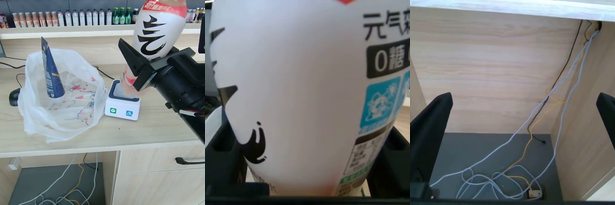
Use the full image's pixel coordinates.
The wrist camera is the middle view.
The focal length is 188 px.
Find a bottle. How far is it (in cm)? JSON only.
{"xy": [295, 90], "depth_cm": 5.3}
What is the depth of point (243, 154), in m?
0.084
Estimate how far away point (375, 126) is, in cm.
6.2
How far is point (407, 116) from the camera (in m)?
0.456
